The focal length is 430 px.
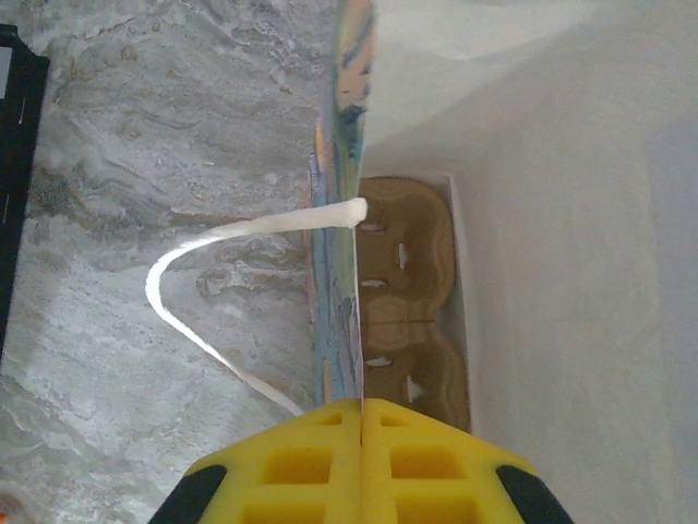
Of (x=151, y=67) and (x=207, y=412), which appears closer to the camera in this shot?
(x=207, y=412)

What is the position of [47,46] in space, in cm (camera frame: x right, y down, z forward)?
(-26.4, -18.6, 36.4)

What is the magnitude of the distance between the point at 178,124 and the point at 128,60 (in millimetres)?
74

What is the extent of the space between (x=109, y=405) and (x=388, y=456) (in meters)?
0.336

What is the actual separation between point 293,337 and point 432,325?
0.124 meters

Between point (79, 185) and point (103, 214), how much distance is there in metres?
0.032

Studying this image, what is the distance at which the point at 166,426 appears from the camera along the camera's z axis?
0.330 meters

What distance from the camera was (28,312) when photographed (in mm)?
333

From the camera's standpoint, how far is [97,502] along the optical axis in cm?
31.8

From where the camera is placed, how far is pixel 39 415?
323mm

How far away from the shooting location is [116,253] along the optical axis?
0.345 meters

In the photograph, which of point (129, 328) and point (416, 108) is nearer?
point (416, 108)

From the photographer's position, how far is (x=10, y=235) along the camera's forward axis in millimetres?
324

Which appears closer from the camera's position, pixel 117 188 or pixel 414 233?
pixel 414 233

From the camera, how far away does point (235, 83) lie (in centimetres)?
37.4

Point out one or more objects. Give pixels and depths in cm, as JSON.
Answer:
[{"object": "brown cup carrier", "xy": [409, 316], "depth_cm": 27.9}]

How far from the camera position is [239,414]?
0.336 m

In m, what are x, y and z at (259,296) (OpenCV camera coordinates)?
(-0.078, 0.028, 0.350)
